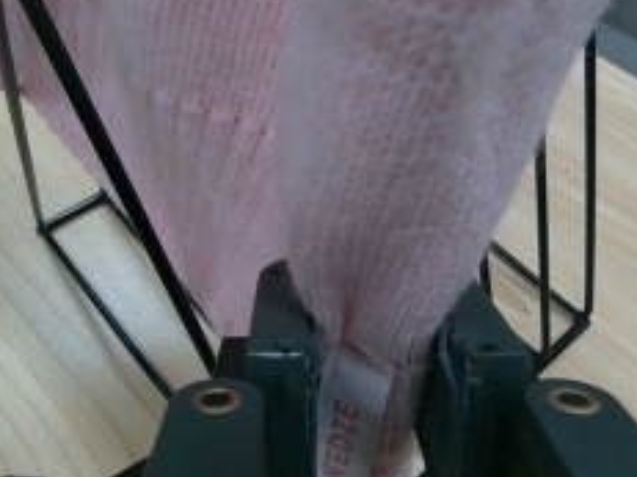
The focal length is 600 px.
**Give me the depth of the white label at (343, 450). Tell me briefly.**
I'd say 3.7 inches.

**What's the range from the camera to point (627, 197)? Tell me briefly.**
About 12.1 inches from the camera.

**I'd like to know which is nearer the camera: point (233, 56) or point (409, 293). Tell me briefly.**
Point (409, 293), it seems.

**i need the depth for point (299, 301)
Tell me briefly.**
It's 3.6 inches away.

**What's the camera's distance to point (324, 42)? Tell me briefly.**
2.6 inches or so.

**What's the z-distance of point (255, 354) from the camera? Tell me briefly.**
Its depth is about 3.0 inches.

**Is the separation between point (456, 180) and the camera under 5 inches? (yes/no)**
Yes.

